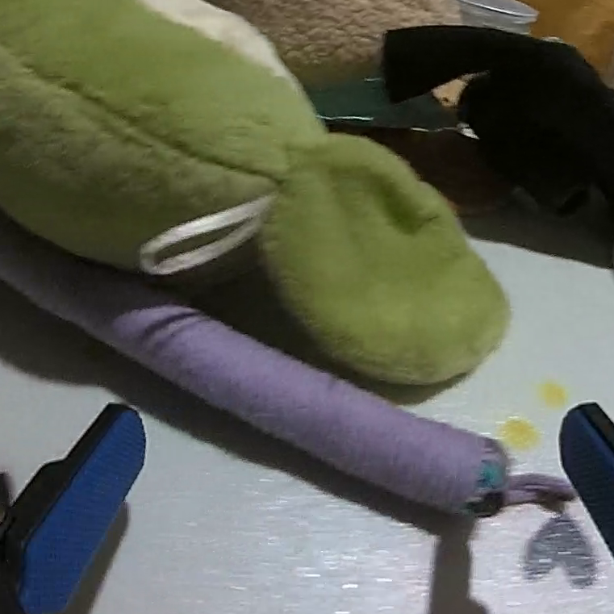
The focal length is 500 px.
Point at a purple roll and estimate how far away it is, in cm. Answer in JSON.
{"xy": [288, 401], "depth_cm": 13.7}
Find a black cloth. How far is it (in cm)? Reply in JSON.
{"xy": [578, 135], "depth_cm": 23.0}
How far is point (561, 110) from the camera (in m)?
0.222
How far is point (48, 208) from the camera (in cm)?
12.1
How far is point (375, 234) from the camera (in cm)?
16.7
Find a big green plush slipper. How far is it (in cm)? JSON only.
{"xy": [183, 167], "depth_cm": 11.9}
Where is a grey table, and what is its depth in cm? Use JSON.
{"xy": [272, 603], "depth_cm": 11.6}
